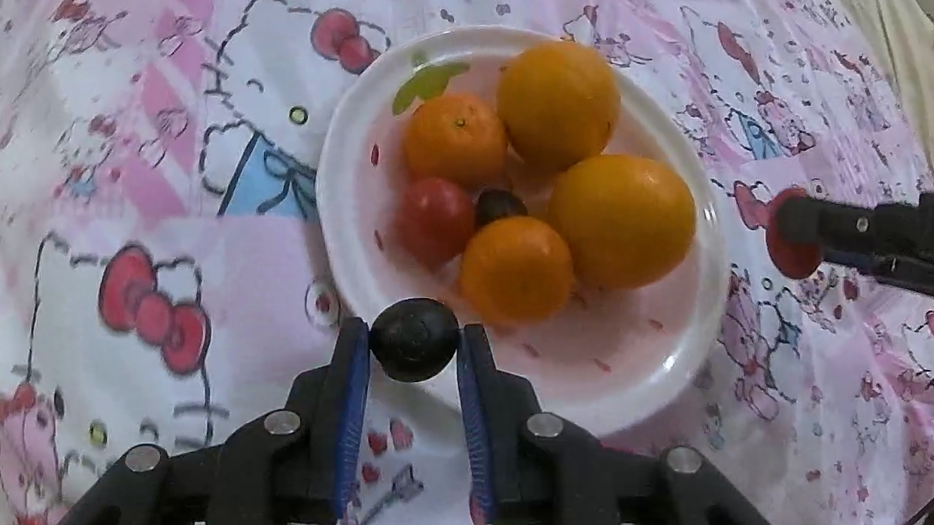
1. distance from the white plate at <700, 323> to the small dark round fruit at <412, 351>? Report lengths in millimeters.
My estimate is 146 millimeters.
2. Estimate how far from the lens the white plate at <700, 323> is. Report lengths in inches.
7.0 inches.
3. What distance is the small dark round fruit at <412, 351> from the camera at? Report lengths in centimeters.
It's about 11.7 centimeters away.
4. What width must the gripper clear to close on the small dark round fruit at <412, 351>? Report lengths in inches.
It's about 0.9 inches across.
